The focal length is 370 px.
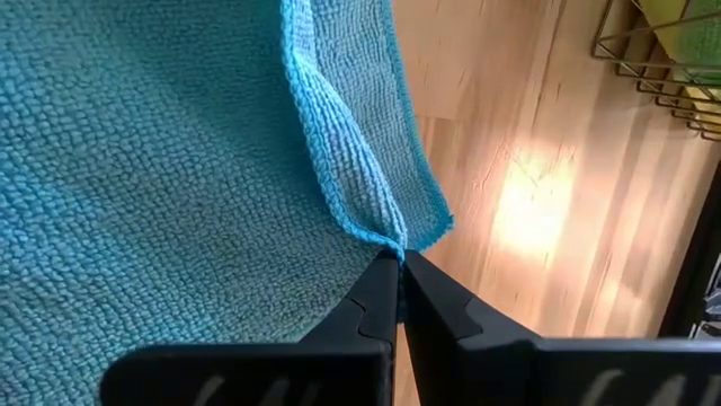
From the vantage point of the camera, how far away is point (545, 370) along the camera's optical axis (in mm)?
36

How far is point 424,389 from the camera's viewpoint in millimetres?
80

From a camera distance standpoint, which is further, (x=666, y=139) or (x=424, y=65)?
(x=666, y=139)

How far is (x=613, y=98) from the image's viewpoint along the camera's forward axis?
20.6cm

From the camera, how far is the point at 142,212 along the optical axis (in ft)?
0.337

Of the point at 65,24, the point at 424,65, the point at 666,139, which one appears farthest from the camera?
the point at 666,139

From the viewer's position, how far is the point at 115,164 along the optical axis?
9.7 centimetres

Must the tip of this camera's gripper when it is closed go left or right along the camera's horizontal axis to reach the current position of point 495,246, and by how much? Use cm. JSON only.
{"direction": "right", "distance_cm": 5.5}

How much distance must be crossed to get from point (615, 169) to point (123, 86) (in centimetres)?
25.3

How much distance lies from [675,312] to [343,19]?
37.6 centimetres

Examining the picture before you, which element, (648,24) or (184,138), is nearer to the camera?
(184,138)

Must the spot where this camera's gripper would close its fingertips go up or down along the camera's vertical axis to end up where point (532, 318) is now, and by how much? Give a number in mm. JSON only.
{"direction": "down", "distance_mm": 50}

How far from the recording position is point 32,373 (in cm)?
9.6

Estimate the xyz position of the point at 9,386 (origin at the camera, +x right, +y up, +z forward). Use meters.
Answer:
(-0.092, -0.047, 0.094)

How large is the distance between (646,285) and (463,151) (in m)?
0.233

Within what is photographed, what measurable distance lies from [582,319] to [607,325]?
3.8cm

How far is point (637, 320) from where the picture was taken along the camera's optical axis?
0.292 meters

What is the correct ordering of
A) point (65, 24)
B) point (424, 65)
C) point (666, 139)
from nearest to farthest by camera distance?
point (65, 24) < point (424, 65) < point (666, 139)

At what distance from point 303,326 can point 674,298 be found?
0.345 m

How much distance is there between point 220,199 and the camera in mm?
112

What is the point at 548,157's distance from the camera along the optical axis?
0.623ft

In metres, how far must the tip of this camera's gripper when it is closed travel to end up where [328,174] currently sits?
0.037

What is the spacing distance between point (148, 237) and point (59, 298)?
0.025 meters

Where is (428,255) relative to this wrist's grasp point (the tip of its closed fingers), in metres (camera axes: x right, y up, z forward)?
(0.018, -0.004, 0.056)

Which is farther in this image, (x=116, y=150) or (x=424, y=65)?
(x=424, y=65)

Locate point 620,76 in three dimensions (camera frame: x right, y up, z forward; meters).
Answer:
(0.142, 0.072, 0.202)

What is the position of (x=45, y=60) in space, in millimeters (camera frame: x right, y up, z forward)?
(-76, 34, 86)
